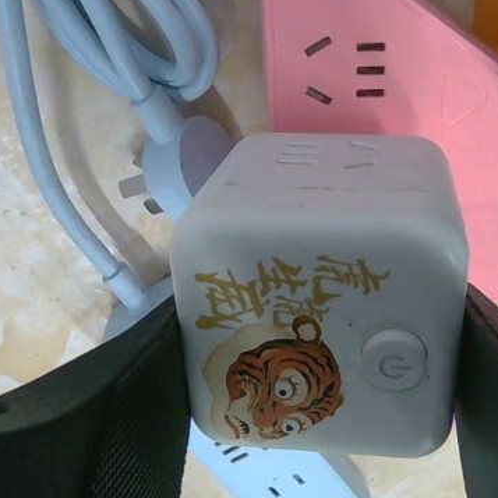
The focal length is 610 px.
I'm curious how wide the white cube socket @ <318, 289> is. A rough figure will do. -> 55 mm
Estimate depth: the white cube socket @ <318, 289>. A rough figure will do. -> 112 mm
